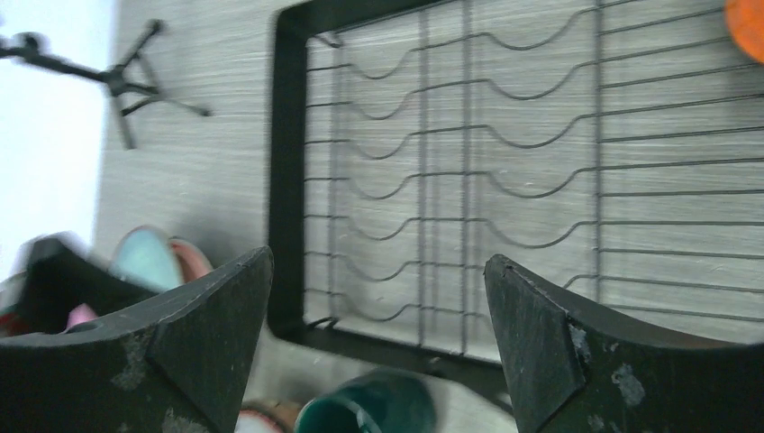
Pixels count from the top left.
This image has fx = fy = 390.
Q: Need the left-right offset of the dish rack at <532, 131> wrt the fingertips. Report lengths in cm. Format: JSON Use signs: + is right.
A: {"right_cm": 11.3}
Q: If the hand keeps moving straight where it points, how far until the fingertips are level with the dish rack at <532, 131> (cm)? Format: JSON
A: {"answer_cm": 15.3}
